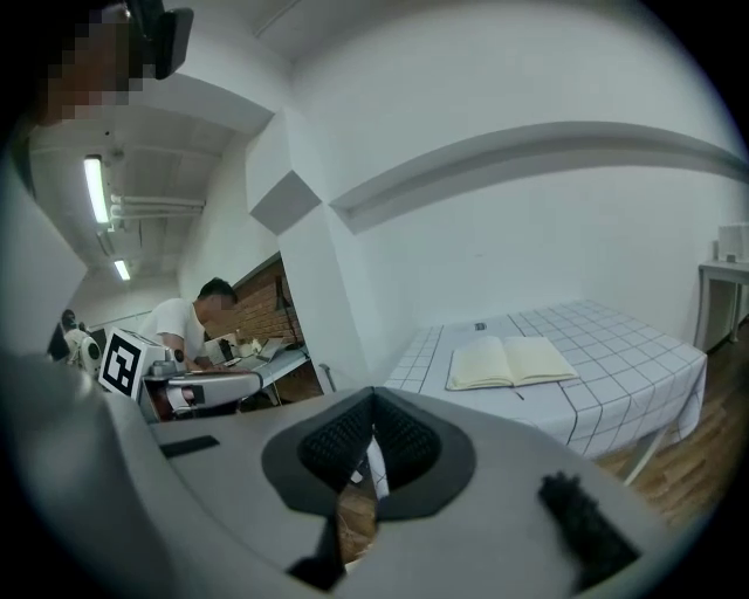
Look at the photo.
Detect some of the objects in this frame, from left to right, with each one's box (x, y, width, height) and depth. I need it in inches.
white side table: [234, 346, 76, 60]; 36.8 in
open book: [446, 336, 132, 55]; 15.4 in

